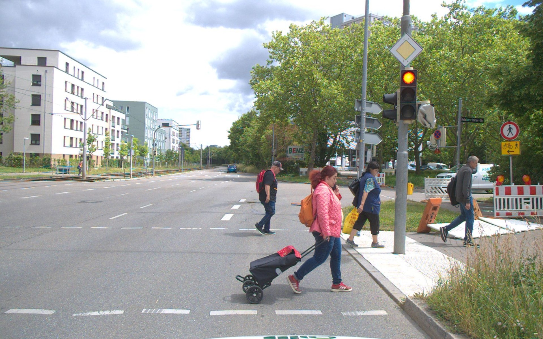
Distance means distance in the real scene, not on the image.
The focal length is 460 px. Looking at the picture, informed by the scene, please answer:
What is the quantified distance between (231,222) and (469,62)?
2539 cm

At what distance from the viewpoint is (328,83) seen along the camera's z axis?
131 ft

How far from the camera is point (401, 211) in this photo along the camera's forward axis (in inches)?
574

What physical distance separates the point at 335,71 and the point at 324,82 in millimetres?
9866

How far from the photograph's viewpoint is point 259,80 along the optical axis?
4328 centimetres

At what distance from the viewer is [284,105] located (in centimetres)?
4229

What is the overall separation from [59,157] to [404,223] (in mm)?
71777

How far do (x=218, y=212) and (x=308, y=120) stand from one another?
34.6 metres

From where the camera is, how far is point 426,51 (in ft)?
25.1

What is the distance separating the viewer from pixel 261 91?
4092cm

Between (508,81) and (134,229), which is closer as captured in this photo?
(134,229)

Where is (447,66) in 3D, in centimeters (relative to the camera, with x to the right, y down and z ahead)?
(1372, -765, 3654)

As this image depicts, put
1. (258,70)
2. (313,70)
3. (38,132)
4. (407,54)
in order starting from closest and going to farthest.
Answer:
(407,54) → (313,70) → (258,70) → (38,132)

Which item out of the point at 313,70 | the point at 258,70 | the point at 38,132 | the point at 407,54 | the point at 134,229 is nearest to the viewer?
the point at 407,54

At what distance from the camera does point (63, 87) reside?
240 feet

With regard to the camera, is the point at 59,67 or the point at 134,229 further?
the point at 59,67

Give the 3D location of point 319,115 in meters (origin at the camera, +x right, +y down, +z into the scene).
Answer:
(4.01, -4.52, 42.14)

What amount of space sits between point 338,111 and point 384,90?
5.09 metres

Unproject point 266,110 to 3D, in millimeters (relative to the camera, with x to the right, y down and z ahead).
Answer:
(-943, -5529, 46598)

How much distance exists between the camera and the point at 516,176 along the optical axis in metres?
19.6

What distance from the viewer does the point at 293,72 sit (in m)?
42.6

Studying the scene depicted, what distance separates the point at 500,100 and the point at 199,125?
4011 centimetres
